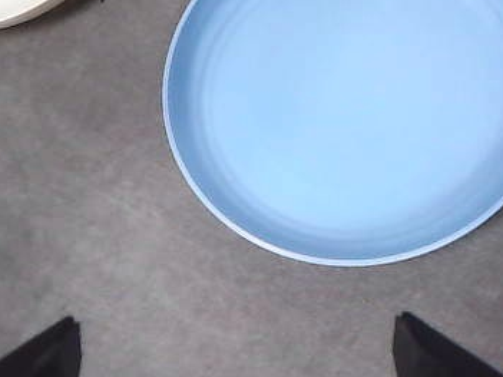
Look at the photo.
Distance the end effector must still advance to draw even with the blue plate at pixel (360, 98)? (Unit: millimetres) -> 238 mm
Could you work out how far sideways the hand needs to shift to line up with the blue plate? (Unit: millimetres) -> 67 mm right
